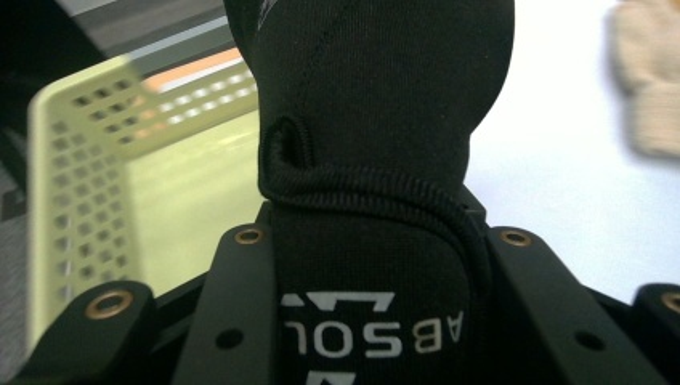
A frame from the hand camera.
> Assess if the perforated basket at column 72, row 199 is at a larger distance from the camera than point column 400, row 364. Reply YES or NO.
YES
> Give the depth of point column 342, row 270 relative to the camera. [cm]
6.5
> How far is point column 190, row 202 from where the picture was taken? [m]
0.275
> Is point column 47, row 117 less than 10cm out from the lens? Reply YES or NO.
NO
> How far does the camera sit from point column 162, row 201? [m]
0.279
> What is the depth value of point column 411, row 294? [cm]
6.5
